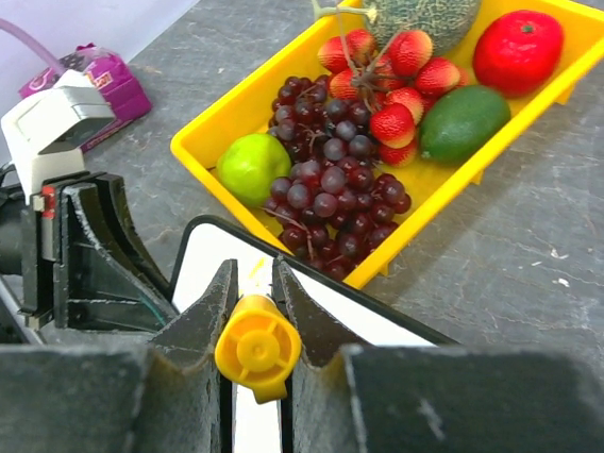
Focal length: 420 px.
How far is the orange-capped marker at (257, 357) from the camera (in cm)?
7.9
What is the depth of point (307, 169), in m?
0.354
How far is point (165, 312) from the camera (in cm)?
28.3
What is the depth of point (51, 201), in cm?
25.4
